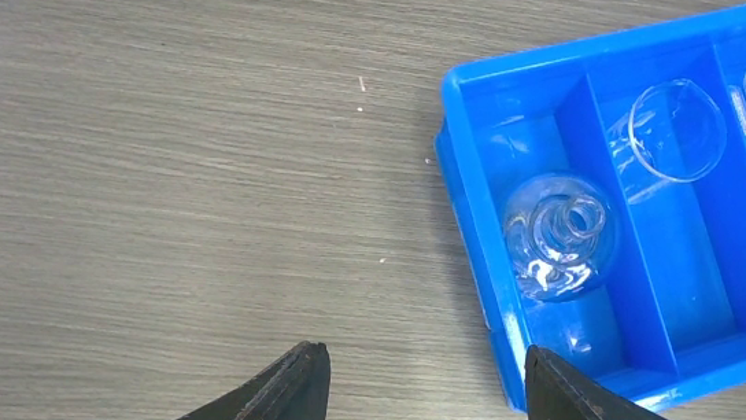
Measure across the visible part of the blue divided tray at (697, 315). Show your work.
Real size: about 19.5 cm
Edge pixels: (648, 28), (724, 387)
Apparent size = sqrt((724 - 648)^2 + (387 - 28)^2) = 367 px
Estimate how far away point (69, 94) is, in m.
0.335
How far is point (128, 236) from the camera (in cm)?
33.2
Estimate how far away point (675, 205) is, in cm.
37.0
